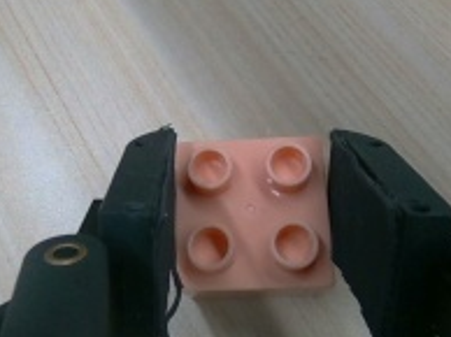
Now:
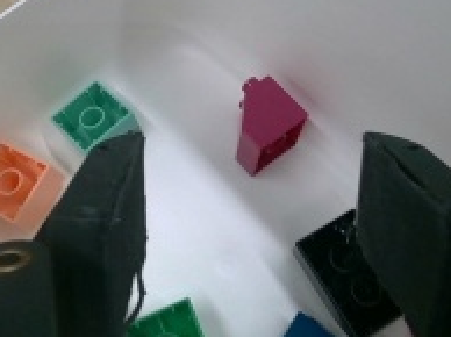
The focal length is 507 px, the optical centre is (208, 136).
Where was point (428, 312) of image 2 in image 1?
on the gripper
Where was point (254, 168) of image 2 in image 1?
out of view
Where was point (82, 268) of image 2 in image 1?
on the gripper
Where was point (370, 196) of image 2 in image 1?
on the gripper
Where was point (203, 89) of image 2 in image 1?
out of view
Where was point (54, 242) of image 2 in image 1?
on the gripper
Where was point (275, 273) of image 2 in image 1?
out of view
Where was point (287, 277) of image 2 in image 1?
out of view
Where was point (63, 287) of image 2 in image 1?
on the gripper
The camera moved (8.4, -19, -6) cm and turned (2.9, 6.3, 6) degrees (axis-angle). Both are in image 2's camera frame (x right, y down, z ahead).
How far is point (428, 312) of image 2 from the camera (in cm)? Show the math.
Match in image 1: it moves with the camera, so can't triangulate
Depth ≈ 7.7 cm
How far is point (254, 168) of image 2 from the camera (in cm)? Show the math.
Match in image 1: out of view, so can't triangulate
Depth ≈ 25.0 cm
